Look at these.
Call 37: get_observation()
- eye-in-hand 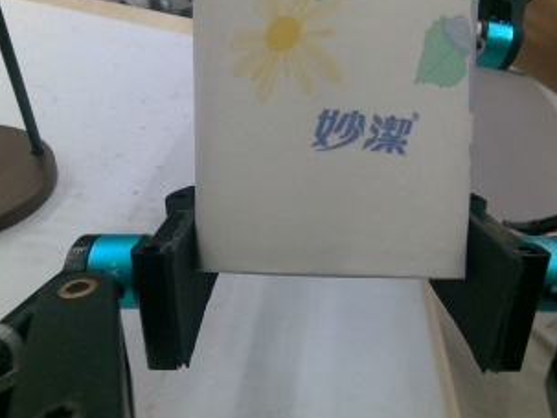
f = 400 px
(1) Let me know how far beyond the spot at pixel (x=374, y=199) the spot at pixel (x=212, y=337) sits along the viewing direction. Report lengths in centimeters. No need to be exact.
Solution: 13cm farther.
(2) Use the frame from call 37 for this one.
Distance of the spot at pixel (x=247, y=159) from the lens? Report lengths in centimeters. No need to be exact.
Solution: About 8cm from the camera.
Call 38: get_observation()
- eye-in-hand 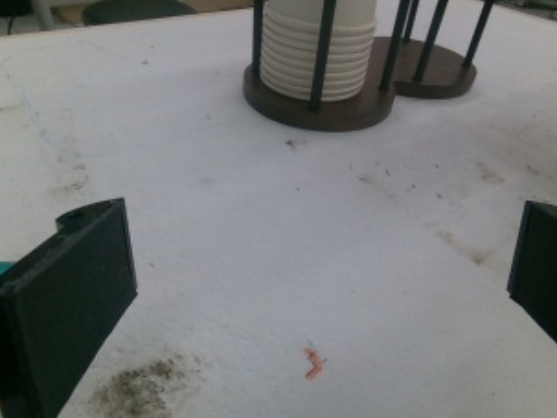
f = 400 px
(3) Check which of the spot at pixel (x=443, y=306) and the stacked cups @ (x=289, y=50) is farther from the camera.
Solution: Looks like the stacked cups @ (x=289, y=50).
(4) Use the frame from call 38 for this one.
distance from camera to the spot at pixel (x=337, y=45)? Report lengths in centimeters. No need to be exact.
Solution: Maybe 23cm.
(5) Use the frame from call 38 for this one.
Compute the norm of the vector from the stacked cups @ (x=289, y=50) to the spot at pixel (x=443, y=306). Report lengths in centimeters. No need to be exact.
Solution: Estimated: 17cm.
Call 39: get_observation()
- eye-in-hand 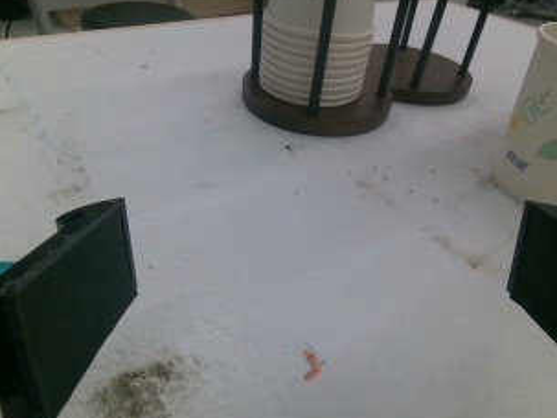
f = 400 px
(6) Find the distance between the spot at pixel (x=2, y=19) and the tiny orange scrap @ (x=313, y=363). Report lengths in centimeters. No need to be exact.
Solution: It comes to 251cm.
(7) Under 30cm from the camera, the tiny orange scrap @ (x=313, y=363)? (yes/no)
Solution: Yes
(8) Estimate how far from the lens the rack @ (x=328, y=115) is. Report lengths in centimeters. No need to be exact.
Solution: Roughly 25cm.
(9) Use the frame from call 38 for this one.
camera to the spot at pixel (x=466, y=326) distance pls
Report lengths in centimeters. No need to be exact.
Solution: Looks like 15cm.
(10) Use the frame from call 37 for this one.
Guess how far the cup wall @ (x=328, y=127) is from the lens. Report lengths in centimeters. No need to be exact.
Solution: Around 8cm.
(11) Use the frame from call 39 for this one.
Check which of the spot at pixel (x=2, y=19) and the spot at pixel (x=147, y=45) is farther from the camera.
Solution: Farther: the spot at pixel (x=2, y=19)
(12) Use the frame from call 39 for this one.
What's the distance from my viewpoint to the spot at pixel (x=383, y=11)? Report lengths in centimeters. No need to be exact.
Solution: 53cm, roughly.
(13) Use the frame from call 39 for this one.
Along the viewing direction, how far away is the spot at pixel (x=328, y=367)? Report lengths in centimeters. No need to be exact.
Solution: 13cm or so.
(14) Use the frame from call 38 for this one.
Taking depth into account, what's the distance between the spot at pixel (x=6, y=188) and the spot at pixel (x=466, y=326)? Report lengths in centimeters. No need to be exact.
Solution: I'd say 21cm.
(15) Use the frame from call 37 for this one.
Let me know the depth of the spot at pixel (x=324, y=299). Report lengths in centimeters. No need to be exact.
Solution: Roughly 24cm from the viewpoint.
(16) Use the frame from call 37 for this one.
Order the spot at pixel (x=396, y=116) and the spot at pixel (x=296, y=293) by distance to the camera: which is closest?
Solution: The spot at pixel (x=396, y=116) sits closer.
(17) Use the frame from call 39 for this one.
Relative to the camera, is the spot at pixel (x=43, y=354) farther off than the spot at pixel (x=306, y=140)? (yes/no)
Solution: No
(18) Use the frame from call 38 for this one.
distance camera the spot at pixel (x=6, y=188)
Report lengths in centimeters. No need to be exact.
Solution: Its depth is about 19cm.
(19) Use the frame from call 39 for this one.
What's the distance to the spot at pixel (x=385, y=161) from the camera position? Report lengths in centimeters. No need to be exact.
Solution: Its depth is about 24cm.
